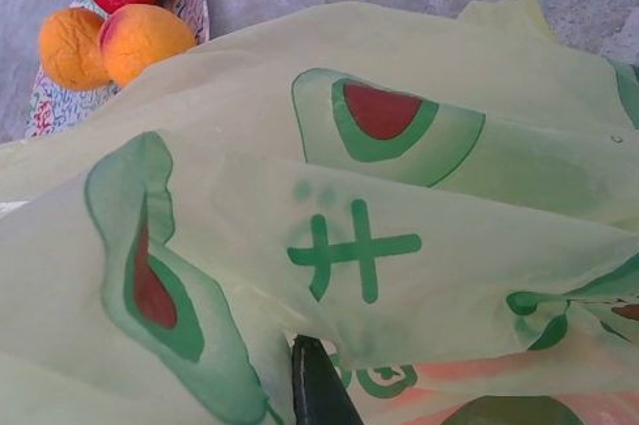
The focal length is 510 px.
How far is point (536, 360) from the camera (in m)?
0.163
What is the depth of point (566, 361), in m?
0.161
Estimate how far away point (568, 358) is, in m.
0.161
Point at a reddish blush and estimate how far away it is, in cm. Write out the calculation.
Position in the image: (149, 39)
Endpoints: (102, 58), (176, 16)
Size in pixels = √((176 - 102)² + (58 - 16)²) = 85 px
Real size ≈ 5.6 cm
Depth = focal length · real size / size in pixels = 510 · 5.6 / 85 = 33.6 cm
